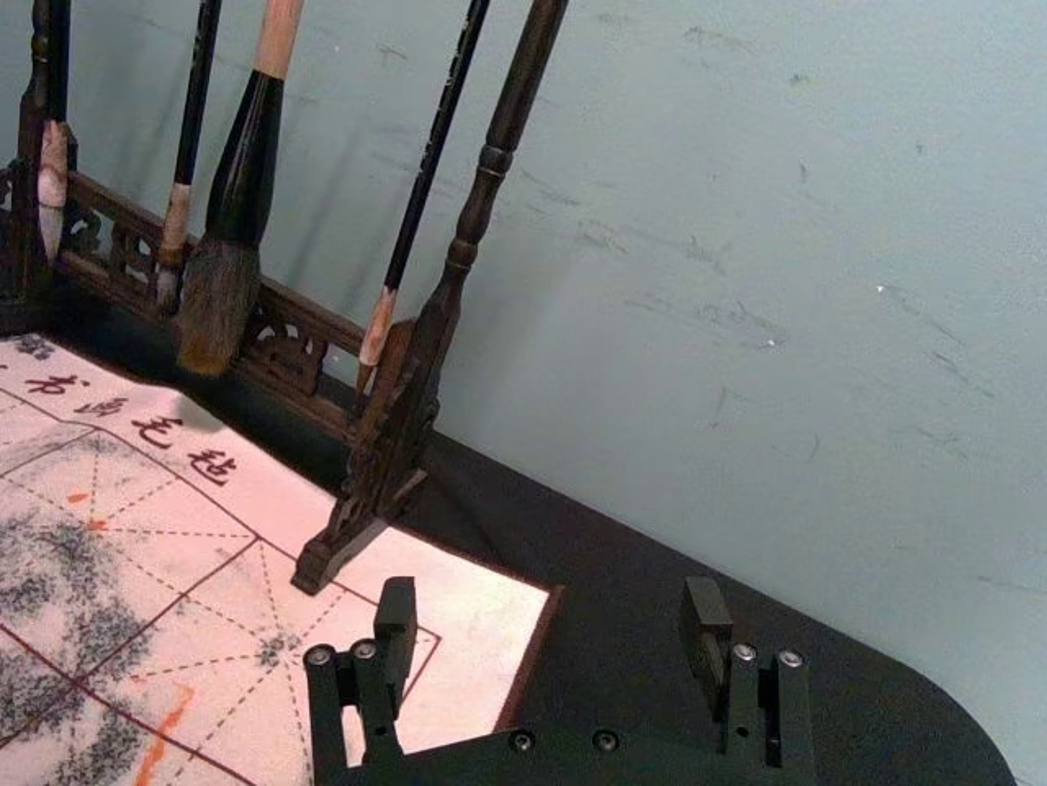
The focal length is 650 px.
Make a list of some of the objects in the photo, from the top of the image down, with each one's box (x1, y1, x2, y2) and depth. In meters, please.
- calligraphy brush: [177, 0, 304, 377]; 0.286 m
- calligraphy brush: [157, 0, 222, 316]; 0.306 m
- wooden brush stand: [0, 0, 566, 594]; 0.425 m
- calligraphy brush: [38, 0, 70, 264]; 0.320 m
- white calligraphy mat: [0, 336, 550, 786]; 0.249 m

